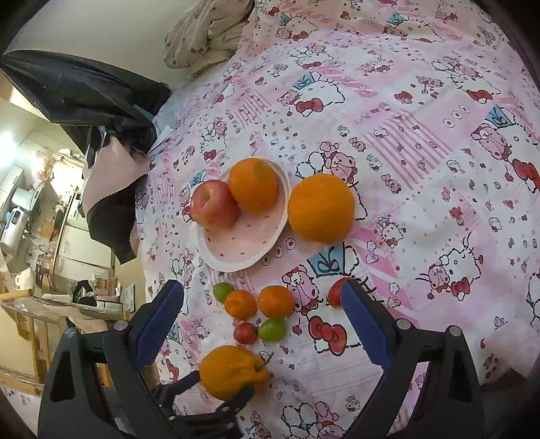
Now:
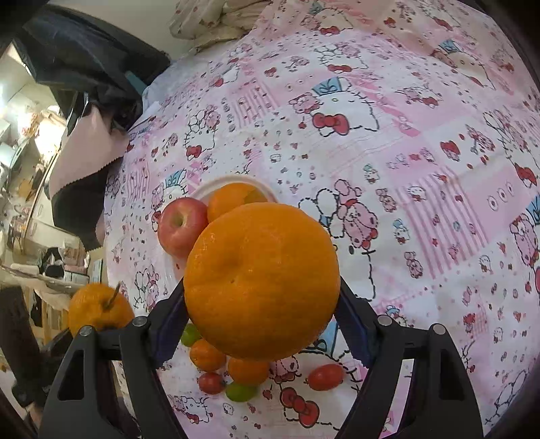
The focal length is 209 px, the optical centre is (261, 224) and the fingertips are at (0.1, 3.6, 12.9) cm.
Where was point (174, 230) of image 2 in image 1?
[204, 203]
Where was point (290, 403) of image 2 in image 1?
[319, 333]
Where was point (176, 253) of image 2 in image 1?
[208, 221]
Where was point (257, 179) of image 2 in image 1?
[263, 157]
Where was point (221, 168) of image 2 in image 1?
[234, 160]
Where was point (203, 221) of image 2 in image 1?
[227, 192]
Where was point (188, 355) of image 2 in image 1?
[223, 310]
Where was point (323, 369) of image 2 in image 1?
[338, 283]
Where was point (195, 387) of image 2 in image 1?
[233, 342]
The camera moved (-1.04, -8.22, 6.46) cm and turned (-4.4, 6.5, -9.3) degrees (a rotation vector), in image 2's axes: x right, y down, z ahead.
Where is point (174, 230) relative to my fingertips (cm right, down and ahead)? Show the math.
Match in image 1: (204, 203)
Lens distortion: small
Without the rotation = (204, 203) rotated by (4.4, -6.5, 9.3) degrees = (183, 174)
Disparity in y = 174 - 230 = -56 px
Pixels from centre = 174 - 224 = -50 px
Depth = (focal length * move down - pixels from centre * move ahead) / disparity = (209 * (-8.22) - (-50) * 6.46) / (-56) = (-1717.98 - (-323)) / (-56) = -1394.98 / (-56) = 24.9 cm
Right of the camera: about -11.1 cm
Down from the camera: about 0.7 cm
Offset = (right, down, depth) - fingertips = (-11.1, 0.7, 24.9) - (0.1, 3.6, 12.9) = (-11.2, -2.9, 12.0) cm
Between the fingers? no
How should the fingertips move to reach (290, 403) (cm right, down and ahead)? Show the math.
Match in image 1: (319, 333)
Lens distortion: too large to triangulate
Depth: about 16.9 cm
Right of the camera: about 3.3 cm
Down from the camera: about 20.1 cm
Offset = (right, down, depth) - fingertips = (3.3, 20.1, 16.9) - (0.1, 3.6, 12.9) = (3.2, 16.5, 4.0) cm
Between the fingers? no
